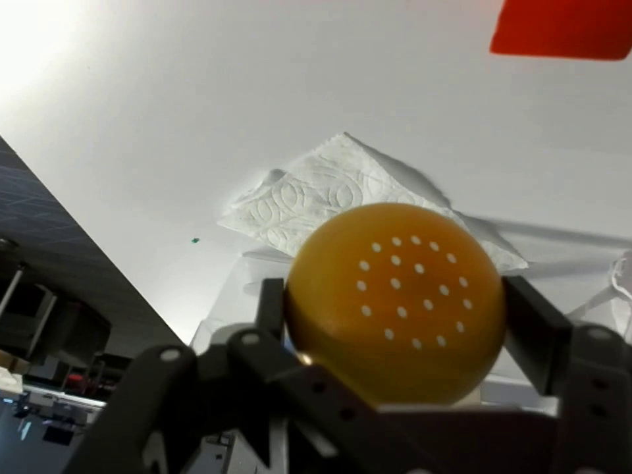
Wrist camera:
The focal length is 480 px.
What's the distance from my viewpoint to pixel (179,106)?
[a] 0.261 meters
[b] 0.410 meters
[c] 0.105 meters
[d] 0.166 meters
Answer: [a] 0.261 meters
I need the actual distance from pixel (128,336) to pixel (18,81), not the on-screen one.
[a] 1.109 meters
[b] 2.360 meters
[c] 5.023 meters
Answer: [c] 5.023 meters
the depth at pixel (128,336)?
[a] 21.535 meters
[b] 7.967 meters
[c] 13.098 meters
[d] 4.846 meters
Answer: [d] 4.846 meters
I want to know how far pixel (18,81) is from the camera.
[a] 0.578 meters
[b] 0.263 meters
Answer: [b] 0.263 meters
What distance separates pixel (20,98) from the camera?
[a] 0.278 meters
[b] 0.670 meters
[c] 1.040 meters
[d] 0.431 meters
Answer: [a] 0.278 meters
